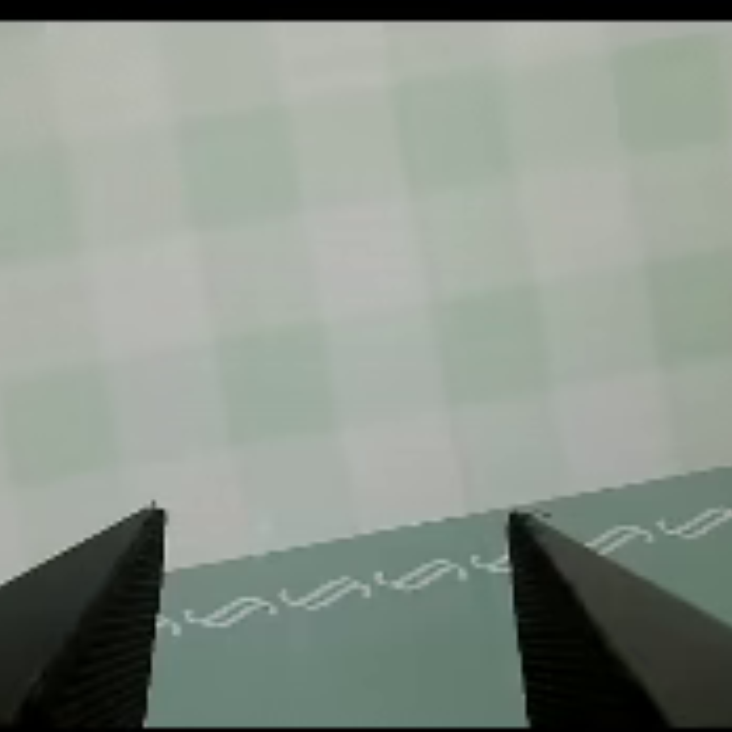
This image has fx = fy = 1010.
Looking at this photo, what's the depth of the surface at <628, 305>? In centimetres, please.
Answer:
36.9
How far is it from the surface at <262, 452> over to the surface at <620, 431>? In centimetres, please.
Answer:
13.0
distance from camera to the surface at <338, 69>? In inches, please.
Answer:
14.3
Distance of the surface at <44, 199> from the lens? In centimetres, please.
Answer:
35.8
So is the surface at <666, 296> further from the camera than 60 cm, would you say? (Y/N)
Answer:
N
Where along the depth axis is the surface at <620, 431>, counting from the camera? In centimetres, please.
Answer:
36.9
